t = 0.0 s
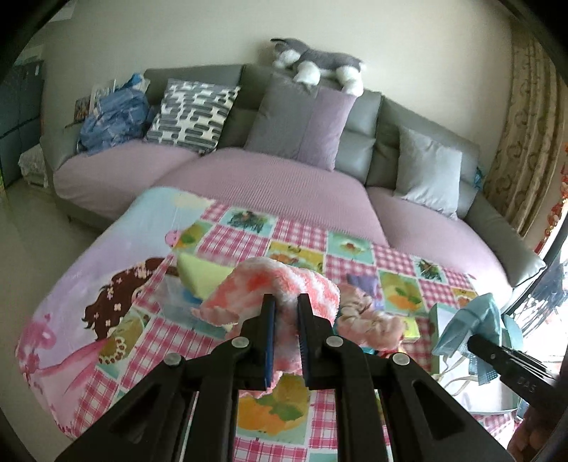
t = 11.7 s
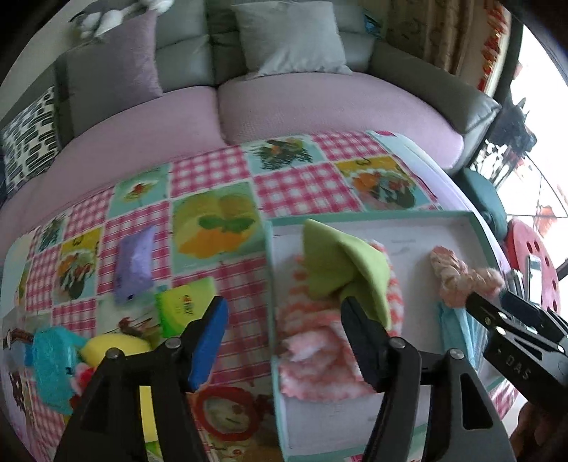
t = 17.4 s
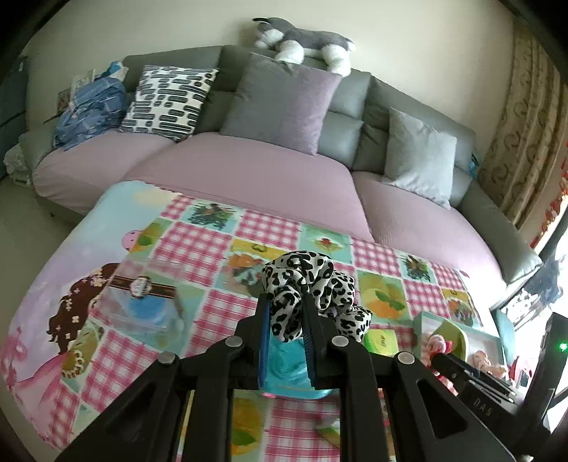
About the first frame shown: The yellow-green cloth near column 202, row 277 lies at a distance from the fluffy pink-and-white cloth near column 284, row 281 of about 14.8 centimeters.
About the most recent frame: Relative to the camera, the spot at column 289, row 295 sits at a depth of 11.2 centimeters.
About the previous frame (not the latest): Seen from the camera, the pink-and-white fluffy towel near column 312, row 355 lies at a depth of 16.0 centimeters.
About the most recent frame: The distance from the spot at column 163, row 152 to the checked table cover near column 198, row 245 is 49.8 centimeters.
